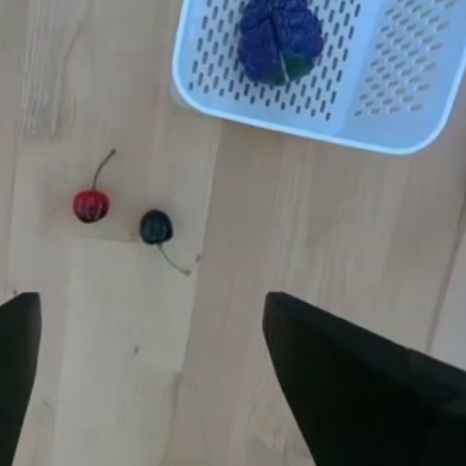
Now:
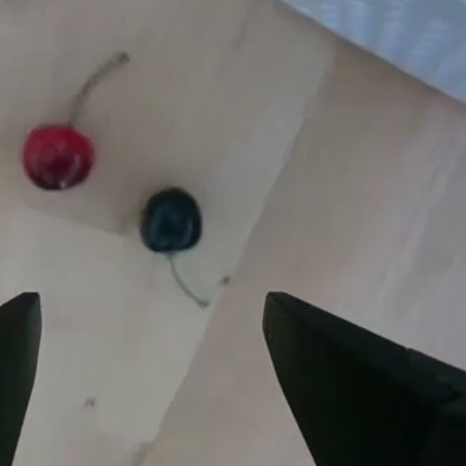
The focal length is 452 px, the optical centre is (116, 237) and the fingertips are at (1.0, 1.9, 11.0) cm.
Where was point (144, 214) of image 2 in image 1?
[140, 226]
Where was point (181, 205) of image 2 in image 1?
[158, 217]
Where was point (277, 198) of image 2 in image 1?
[213, 205]
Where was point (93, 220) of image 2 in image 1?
[115, 236]
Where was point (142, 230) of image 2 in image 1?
[141, 234]
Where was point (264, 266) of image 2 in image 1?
[220, 248]
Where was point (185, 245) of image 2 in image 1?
[165, 237]
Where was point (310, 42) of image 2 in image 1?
[207, 124]
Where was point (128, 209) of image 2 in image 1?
[132, 227]
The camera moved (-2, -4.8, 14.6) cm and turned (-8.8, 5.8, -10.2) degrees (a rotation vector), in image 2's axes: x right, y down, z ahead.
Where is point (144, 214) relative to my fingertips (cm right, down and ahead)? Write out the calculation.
In image 1: (140, 226)
Lens distortion: small
With the camera's turn undone = (140, 226) rotated by (8.8, -5.8, 10.2) degrees = (102, 156)
Disparity in y = 156 - 214 = -58 px
Pixels from centre = 156 - 237 = -81 px
Depth = (focal length * move down - pixels from centre * move ahead) / disparity = (452 * (-4.8) - (-81) * 14.6) / (-58) = (-2169.6 - (-1182.6)) / (-58) = -987 / (-58) = 17.0 cm
Right of the camera = (x - centre x) * depth / focal length = (144 - 116) * 17.0 / 452 = 1.1 cm
Down from the camera = (y - centre y) * depth / focal length = (214 - 237) * 17.0 / 452 = -0.9 cm
From the fingertips = (right, down, depth) - fingertips = (1.1, -0.9, 17.0) - (1.0, 1.9, 11.0) = (0.1, -2.8, 6.0) cm
If I closed now, would that point be between the fingertips? no
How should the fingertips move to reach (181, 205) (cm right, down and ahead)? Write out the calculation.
In image 1: (158, 217)
Lens distortion: small
With the camera's turn undone = (158, 217) rotated by (8.8, -5.8, 10.2) degrees = (122, 151)
Disparity in x = 122 - 181 = -59 px
Pixels from centre = 122 - 116 = 6 px
Depth = (focal length * move right - pixels from centre * move ahead) / disparity = (452 * (-2) - 6 * 14.6) / (-59) = (-904 - 87.6) / (-59) = -991.6 / (-59) = 16.8 cm
Right of the camera = (x - centre x) * depth / focal length = (181 - 116) * 16.8 / 452 = 2.4 cm
Down from the camera = (y - centre y) * depth / focal length = (205 - 237) * 16.8 / 452 = -1.2 cm
From the fingertips = (right, down, depth) - fingertips = (2.4, -1.2, 16.8) - (1.0, 1.9, 11.0) = (1.4, -3.1, 5.8) cm
If I closed now, would that point be between the fingertips? no
